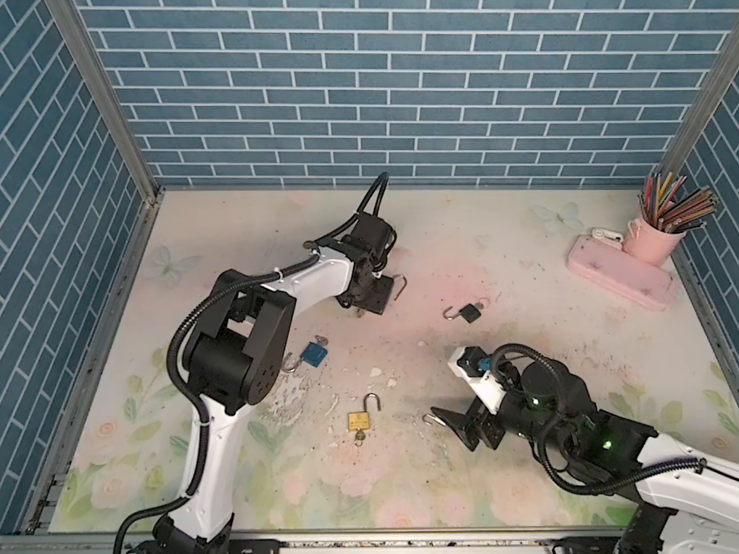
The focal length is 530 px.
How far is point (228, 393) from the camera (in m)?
0.572
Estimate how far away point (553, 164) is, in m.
1.227
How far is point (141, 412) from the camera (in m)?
0.903
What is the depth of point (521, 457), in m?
0.855
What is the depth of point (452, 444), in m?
0.868
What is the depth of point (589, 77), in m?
1.054
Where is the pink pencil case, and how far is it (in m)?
(610, 266), 1.076 m
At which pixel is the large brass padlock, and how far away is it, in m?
(357, 420), 0.886 m
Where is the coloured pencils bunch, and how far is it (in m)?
(665, 201), 1.060 m
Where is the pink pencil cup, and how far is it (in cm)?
(657, 248), 105.8 cm
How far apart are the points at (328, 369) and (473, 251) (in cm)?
39.4
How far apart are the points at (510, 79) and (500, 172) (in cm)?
25.0
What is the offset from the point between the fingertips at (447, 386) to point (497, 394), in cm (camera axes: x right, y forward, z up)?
5.6, -9.3, 1.4
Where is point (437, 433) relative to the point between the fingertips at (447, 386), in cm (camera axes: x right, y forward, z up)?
-0.8, 7.5, -9.8
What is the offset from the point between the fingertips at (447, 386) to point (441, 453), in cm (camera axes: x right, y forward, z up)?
-0.4, 5.3, -12.3
